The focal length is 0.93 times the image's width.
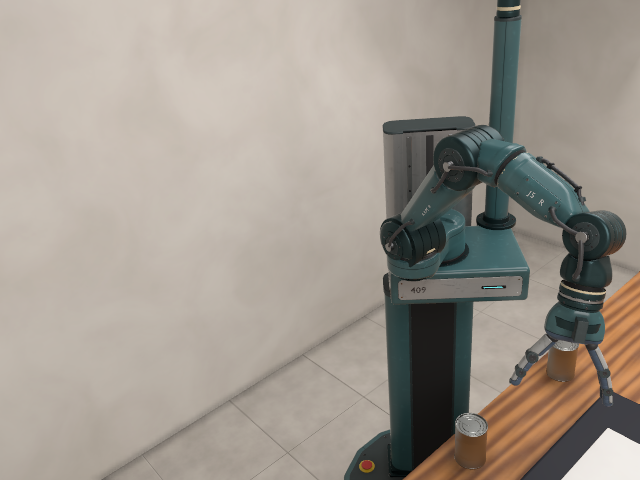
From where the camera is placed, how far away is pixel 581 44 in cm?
284.1

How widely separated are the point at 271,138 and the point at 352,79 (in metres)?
0.45

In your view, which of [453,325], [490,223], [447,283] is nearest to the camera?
[447,283]

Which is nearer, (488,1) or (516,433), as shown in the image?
(516,433)

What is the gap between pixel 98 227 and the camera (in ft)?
6.19

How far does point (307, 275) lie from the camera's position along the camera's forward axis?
8.483ft

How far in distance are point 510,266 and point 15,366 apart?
1.51 m

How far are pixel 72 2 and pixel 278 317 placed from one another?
4.694 feet

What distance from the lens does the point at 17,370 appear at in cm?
185.5

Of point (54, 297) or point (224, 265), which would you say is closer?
point (54, 297)

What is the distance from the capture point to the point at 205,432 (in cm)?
235.5

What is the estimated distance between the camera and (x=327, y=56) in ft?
7.50

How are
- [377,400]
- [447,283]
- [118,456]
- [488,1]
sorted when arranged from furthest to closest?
[488,1] > [377,400] > [118,456] > [447,283]

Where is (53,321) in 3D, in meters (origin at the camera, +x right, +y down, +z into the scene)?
(-0.841, 0.257, 1.883)

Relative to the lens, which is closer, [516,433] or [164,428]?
[516,433]

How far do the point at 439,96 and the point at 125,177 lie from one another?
1.56m

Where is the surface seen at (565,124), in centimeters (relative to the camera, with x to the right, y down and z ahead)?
(125.7, -59.1, 305.5)

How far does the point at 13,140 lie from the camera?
1.64 meters

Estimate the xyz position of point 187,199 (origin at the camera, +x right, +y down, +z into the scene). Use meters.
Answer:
(-0.460, -0.140, 2.070)

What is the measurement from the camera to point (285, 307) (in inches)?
100.65

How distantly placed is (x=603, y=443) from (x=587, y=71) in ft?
7.30

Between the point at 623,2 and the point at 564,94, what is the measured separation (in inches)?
19.54

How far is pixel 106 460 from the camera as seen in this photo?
2184mm
